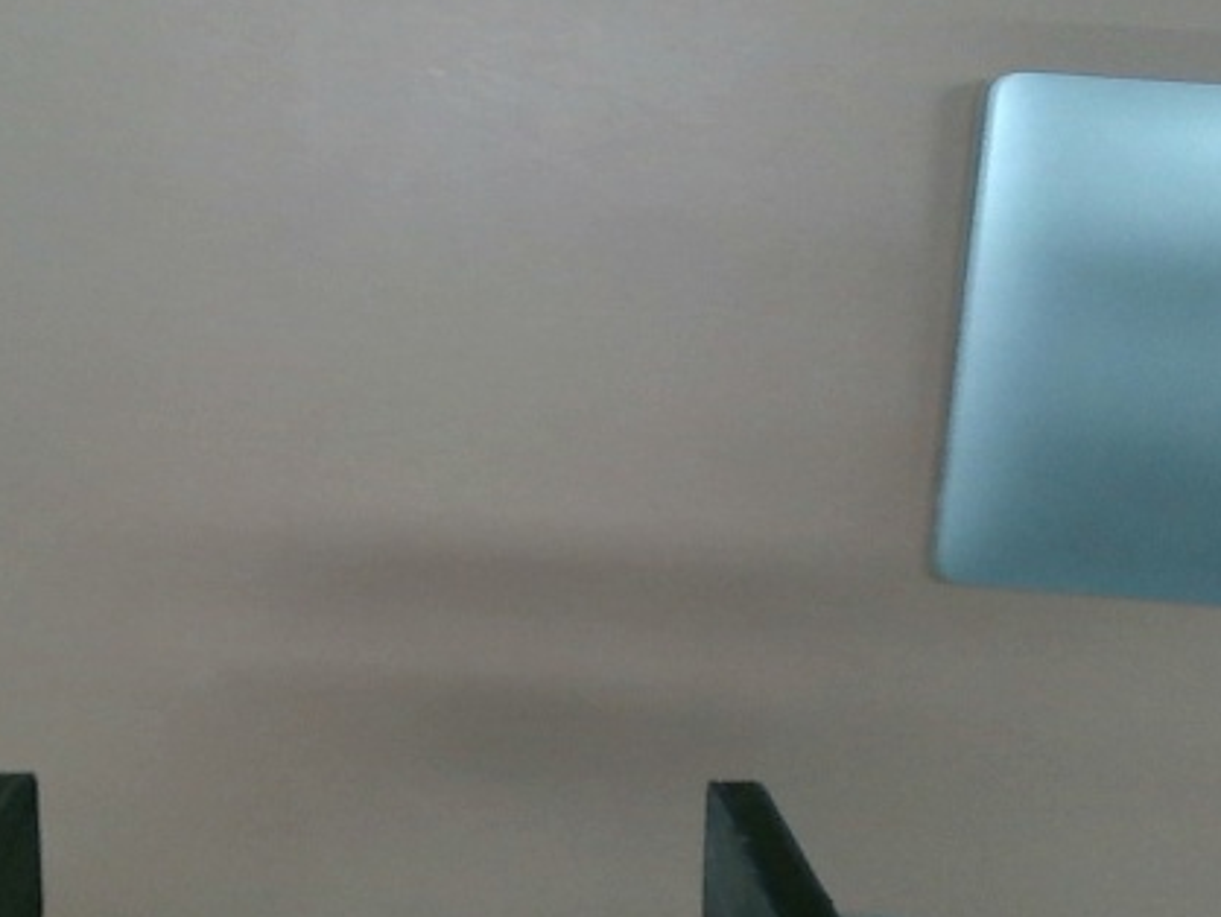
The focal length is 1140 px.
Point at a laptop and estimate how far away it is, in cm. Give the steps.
Position in the image: (1161, 389)
Edges: (1152, 596), (1185, 84)
Size in pixels = sqrt((1185 - 1152)^2 + (596 - 84)^2) = 513 px
True size ≈ 21.0 cm
Distance = focal length * true size / size in pixels = 1140 * 21.0 / 513 = 46.7 cm
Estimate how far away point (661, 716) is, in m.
0.489
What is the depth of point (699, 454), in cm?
47.9
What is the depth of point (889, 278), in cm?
46.7
